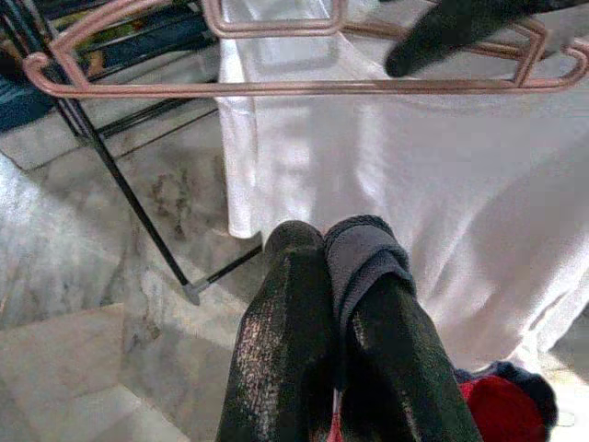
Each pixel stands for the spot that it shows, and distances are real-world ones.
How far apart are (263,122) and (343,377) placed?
1.360 ft

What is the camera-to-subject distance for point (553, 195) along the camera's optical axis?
301 millimetres

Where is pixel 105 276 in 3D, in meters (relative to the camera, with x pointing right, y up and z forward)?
(-0.464, -0.139, 0.902)

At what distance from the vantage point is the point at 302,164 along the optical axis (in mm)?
462

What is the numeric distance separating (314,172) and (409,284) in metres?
0.395

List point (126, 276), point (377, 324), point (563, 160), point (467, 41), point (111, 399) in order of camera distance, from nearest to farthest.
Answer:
1. point (377, 324)
2. point (467, 41)
3. point (563, 160)
4. point (111, 399)
5. point (126, 276)

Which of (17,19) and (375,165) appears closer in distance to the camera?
(375,165)

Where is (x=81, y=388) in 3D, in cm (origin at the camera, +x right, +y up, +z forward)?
(-44.0, -34.5, 75.9)

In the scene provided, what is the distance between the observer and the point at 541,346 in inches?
15.81

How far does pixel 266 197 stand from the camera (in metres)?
0.543

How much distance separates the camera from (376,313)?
63mm

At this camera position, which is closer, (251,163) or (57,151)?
(251,163)

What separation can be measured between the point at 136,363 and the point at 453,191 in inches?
28.37

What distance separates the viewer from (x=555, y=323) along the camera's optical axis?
0.379 metres

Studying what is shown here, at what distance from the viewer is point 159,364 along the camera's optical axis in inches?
30.48

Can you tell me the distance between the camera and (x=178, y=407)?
72.0 cm

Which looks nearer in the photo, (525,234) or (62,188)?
(525,234)

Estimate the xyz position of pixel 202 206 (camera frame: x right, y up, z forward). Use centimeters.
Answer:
(-25.5, 3.4, 100.6)

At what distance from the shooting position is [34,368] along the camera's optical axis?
789 millimetres

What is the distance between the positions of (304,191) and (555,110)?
0.289 m

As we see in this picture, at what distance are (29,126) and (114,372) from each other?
764 millimetres

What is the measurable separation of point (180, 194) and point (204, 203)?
81 mm

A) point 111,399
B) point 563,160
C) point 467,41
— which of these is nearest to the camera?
point 467,41
